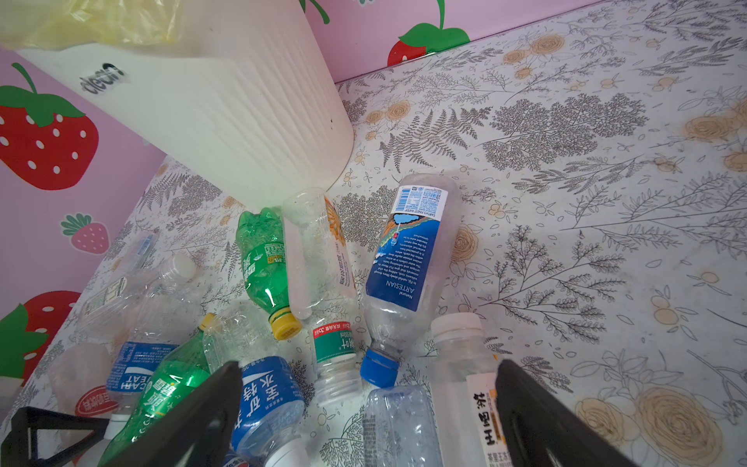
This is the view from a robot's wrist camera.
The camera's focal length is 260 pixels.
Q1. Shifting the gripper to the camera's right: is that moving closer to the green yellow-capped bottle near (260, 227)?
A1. no

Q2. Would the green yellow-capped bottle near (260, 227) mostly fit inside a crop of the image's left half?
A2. yes

